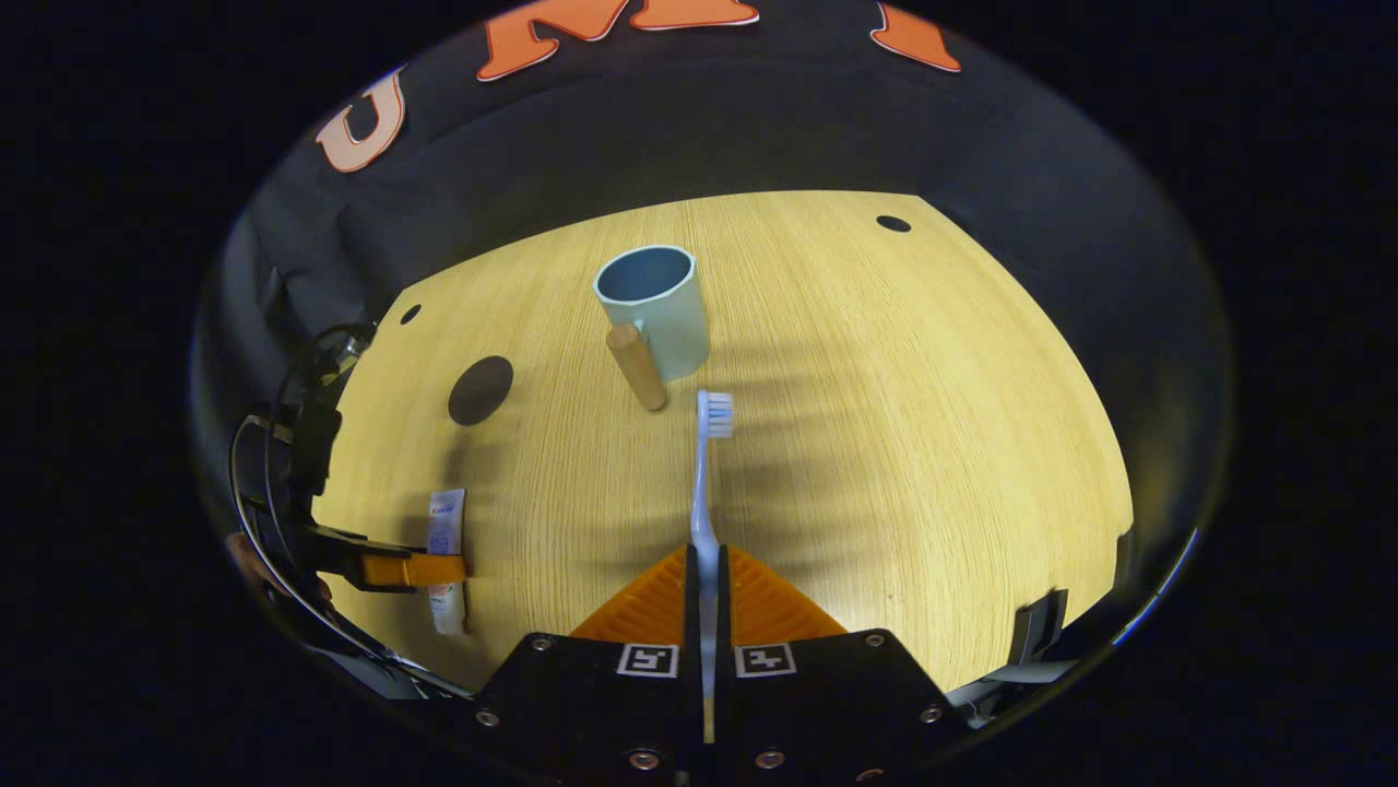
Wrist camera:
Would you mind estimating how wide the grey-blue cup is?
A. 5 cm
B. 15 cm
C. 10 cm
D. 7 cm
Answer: D.
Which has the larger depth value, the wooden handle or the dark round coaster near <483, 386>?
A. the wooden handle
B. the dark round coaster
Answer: B.
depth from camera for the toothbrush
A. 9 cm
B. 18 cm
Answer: B.
